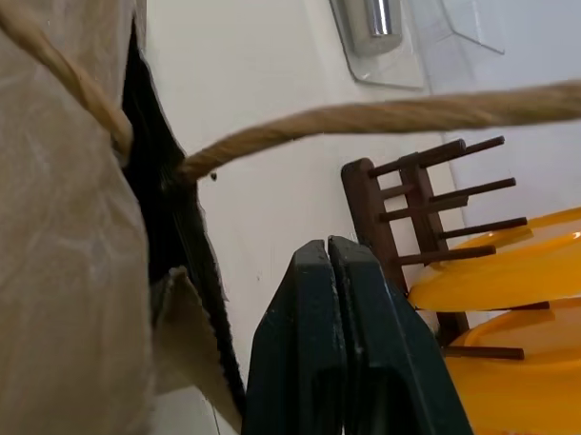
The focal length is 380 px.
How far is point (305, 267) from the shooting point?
0.075 meters

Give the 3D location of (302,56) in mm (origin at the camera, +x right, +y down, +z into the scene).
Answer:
(10, -138, 320)

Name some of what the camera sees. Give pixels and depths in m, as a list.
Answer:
- rack (409, 226): 0.371 m

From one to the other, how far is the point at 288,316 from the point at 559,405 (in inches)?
9.52

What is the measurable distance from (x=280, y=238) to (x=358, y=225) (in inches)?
3.41

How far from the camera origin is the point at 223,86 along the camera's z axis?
0.245 metres

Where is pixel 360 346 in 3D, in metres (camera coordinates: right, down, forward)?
(0.011, 0.021, 0.061)

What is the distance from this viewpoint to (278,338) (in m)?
0.066

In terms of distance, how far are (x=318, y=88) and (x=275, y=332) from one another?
0.293 meters

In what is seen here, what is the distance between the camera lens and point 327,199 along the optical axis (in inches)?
12.00

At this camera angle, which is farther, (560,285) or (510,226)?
(510,226)

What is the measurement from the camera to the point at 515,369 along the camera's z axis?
248 mm

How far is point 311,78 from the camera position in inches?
12.70

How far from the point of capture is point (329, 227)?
300 millimetres

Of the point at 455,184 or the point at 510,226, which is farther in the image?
the point at 455,184

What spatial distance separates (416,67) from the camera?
491 millimetres

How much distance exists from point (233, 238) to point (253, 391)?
0.558 feet
